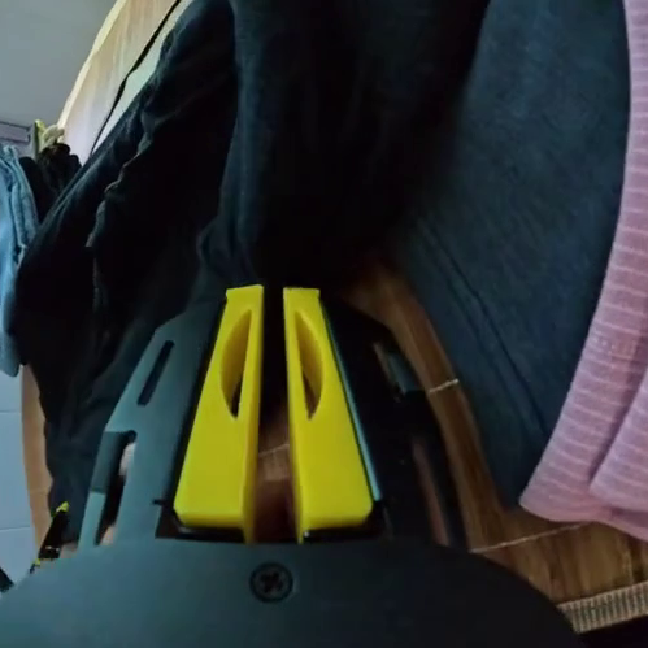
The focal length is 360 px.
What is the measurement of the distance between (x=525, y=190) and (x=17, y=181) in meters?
0.65

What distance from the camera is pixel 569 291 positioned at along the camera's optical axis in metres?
0.09

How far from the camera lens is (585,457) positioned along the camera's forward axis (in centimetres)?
8.3

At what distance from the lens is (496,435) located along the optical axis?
0.11 metres

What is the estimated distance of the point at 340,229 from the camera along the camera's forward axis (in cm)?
13.7

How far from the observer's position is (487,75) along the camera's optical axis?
99mm

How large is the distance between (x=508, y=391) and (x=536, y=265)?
4.0 centimetres

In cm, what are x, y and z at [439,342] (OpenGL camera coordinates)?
(4.5, -0.7, -13.7)

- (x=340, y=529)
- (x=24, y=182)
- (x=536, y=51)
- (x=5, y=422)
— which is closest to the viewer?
(x=340, y=529)

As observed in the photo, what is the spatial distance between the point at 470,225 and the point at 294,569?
111mm

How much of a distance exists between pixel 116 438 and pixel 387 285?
0.12 m

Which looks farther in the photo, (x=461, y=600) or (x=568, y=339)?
(x=568, y=339)

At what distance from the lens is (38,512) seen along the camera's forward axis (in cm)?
72.7

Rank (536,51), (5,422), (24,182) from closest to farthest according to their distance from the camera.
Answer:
(536,51) → (24,182) → (5,422)

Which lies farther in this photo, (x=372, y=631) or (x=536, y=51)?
(x=536, y=51)

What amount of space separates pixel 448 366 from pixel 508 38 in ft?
0.39

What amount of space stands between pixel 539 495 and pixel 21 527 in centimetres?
184.1

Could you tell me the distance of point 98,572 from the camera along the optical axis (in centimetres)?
4.2

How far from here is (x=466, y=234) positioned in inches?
4.62

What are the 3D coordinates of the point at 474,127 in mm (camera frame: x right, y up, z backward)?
(52, 65, -107)

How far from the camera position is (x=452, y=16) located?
0.320ft

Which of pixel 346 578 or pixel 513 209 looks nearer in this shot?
pixel 346 578

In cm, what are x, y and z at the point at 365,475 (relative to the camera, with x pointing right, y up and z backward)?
(0.9, -3.0, -6.8)
